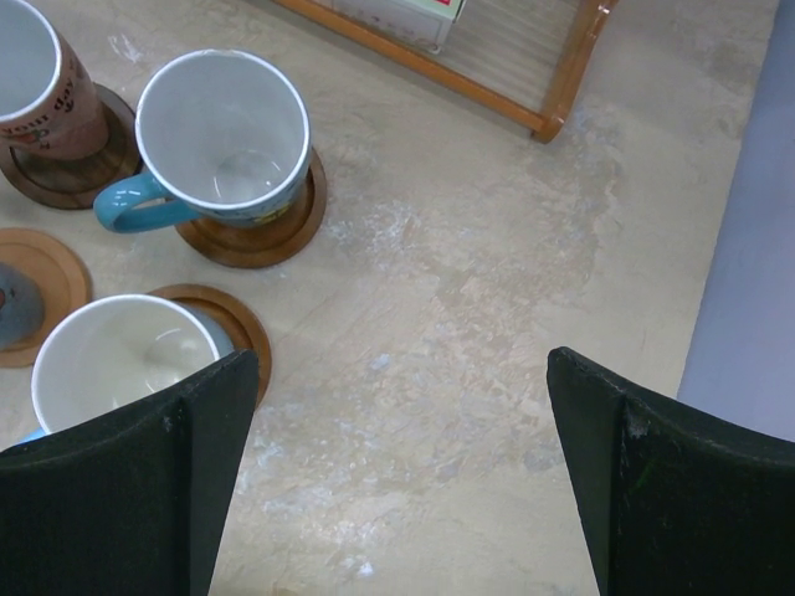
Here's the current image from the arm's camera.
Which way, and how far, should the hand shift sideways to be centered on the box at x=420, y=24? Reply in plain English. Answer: The side offset from the fingertips to the box at x=420, y=24 works out to 12 mm right.
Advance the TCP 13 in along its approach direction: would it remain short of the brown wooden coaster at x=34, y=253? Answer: no
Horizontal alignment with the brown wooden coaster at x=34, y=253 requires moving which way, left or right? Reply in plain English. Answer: The side of the gripper that the brown wooden coaster at x=34, y=253 is on is the left.
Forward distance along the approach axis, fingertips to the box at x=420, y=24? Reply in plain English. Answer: The approach-axis offset between the TCP and the box at x=420, y=24 is 281 mm.
